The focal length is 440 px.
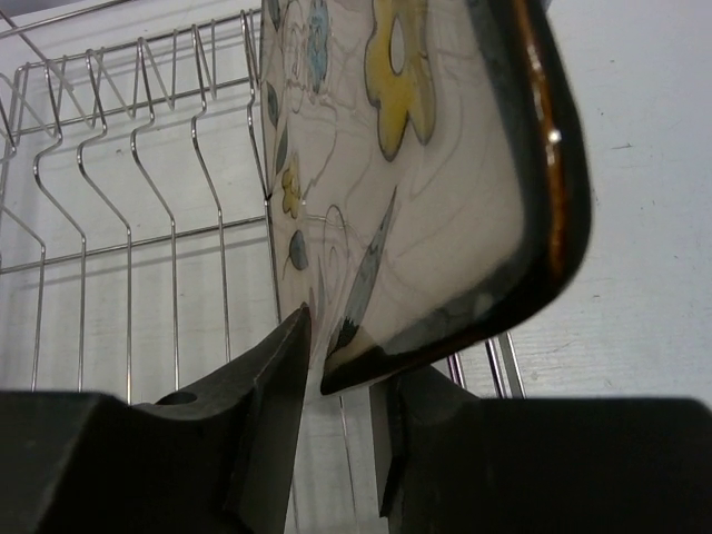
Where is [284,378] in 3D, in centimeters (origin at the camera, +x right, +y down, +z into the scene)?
(-1.6, 2.4, 9.9)

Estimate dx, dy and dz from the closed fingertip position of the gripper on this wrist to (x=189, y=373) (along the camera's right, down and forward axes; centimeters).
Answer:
(-9.7, 4.5, 11.9)

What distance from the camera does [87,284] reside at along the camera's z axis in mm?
298

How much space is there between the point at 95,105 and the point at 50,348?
0.635 ft

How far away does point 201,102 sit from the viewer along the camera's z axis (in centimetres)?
32.6

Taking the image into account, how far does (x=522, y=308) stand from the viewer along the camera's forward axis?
51 millimetres

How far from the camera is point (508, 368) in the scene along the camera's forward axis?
0.241 meters

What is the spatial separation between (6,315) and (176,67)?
22.3 centimetres

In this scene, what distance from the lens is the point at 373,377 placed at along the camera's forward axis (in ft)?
0.318

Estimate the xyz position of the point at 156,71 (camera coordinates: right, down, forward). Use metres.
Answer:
(-0.159, -0.160, 0.343)

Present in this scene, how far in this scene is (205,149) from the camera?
0.317 meters

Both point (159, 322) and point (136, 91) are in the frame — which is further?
point (136, 91)

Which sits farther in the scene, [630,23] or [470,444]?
[630,23]

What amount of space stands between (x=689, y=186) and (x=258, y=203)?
0.267 m

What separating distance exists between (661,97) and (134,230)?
36.3 centimetres

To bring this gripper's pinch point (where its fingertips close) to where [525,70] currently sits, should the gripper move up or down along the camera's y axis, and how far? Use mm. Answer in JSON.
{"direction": "up", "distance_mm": 39}

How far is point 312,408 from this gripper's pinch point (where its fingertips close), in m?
0.120

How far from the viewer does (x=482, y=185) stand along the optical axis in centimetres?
5.8

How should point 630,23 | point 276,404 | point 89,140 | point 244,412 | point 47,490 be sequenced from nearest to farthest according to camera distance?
point 47,490, point 244,412, point 276,404, point 630,23, point 89,140

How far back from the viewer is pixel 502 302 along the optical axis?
0.053 m

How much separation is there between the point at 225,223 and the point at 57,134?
0.571ft

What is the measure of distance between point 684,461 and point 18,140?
0.450 meters

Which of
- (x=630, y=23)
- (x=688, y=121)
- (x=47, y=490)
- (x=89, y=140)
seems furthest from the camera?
(x=89, y=140)

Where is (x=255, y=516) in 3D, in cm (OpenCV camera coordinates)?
(-1.9, 4.5, 8.0)

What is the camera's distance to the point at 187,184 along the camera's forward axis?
31.0cm

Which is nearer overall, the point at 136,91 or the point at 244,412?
the point at 244,412

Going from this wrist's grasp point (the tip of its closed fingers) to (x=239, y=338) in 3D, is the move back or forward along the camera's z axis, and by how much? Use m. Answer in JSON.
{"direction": "forward", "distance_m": 0.120}
